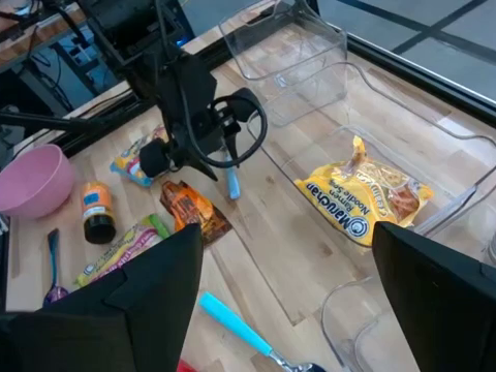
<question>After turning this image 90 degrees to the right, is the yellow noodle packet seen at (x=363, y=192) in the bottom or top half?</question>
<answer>bottom</answer>
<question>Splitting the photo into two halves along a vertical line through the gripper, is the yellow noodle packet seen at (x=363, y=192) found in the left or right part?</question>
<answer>right</answer>
